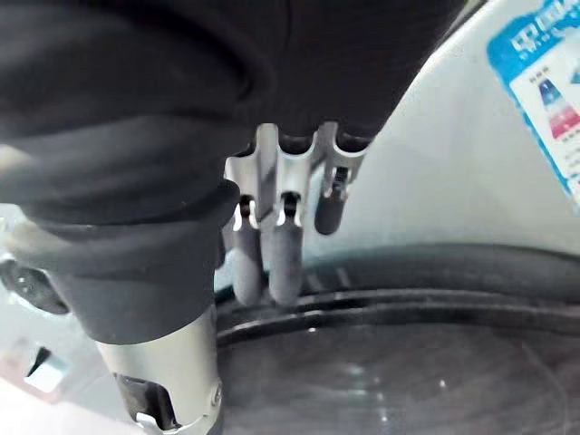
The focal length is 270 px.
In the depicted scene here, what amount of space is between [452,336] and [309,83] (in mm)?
166

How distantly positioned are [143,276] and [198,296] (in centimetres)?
1.5

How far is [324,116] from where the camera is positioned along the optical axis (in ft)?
0.288

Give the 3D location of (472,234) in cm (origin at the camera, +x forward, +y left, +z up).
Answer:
(13.6, -9.5, -0.3)

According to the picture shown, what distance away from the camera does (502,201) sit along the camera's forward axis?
4.90 inches

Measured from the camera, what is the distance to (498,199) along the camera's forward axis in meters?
0.124

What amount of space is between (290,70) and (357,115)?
1.43 inches

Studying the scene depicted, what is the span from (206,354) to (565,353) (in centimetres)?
20.2

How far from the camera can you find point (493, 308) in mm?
151

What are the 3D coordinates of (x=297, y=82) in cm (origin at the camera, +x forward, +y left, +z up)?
(6.8, -0.4, 3.7)

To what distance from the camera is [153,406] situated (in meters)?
0.082

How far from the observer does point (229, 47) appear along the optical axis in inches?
1.77

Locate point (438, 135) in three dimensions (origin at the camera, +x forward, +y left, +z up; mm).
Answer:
(114, -65, 39)

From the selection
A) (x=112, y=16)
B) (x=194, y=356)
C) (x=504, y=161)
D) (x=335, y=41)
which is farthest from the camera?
(x=504, y=161)

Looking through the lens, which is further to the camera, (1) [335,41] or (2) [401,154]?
(2) [401,154]

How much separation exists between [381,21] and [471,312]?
0.522ft

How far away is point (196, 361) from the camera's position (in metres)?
0.080

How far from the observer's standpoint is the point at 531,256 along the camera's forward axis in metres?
0.137

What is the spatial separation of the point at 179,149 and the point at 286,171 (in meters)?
0.067

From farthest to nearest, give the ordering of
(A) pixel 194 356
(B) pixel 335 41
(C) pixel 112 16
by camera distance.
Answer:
(A) pixel 194 356, (B) pixel 335 41, (C) pixel 112 16

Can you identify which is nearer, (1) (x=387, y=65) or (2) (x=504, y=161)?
(1) (x=387, y=65)

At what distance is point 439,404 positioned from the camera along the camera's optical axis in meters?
0.177

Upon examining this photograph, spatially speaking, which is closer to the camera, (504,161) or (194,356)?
(194,356)
